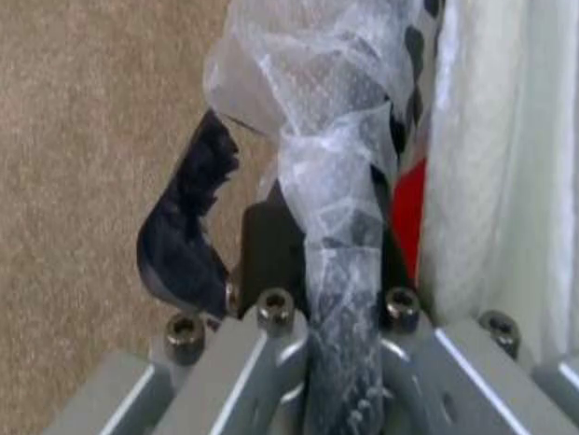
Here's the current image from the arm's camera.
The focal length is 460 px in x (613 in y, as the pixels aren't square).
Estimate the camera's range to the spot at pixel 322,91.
roughly 117 millimetres
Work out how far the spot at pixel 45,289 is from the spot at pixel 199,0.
roughly 272 millimetres
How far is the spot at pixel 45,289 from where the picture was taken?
roughly 378 millimetres
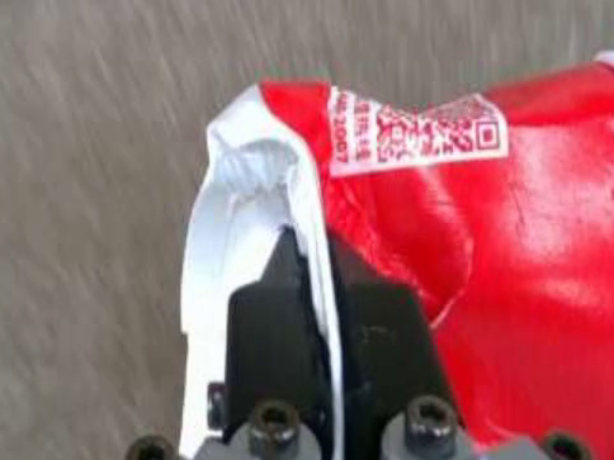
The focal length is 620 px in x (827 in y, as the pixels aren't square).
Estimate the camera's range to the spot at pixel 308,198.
roughly 129 millimetres
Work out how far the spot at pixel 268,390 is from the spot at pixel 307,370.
roughly 8 millimetres
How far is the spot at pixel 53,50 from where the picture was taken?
roughly 224 millimetres
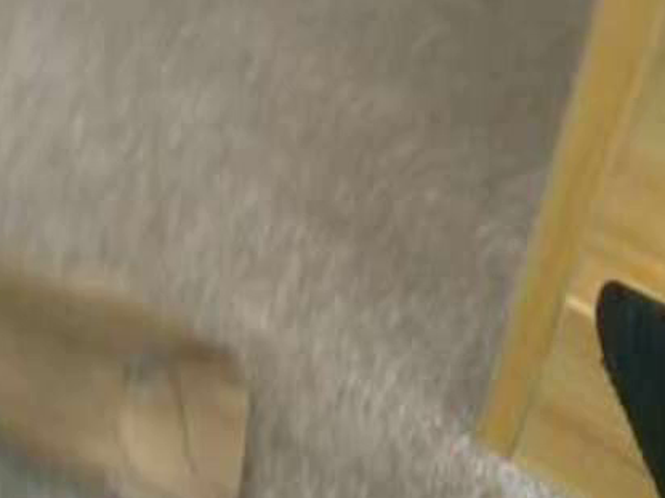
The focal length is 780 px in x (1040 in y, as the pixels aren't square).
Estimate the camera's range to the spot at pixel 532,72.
roughly 456 millimetres
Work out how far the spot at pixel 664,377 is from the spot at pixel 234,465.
roughly 242 millimetres
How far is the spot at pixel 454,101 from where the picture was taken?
roughly 445 millimetres
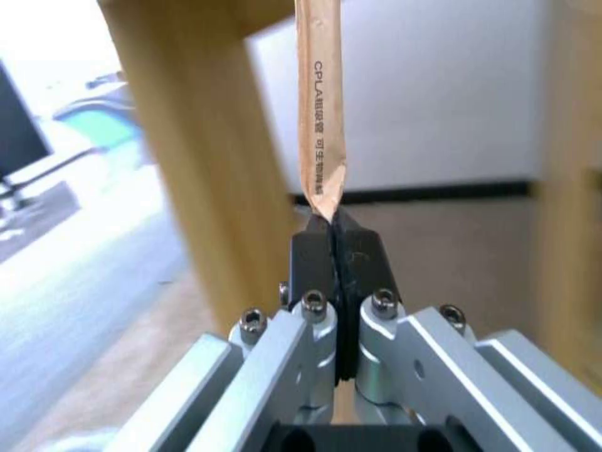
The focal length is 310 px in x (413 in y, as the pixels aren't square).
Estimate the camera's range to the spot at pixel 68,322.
roughly 1307 millimetres
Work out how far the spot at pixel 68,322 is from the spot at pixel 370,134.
roughly 1385 millimetres
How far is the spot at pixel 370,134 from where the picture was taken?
roughly 1062 millimetres
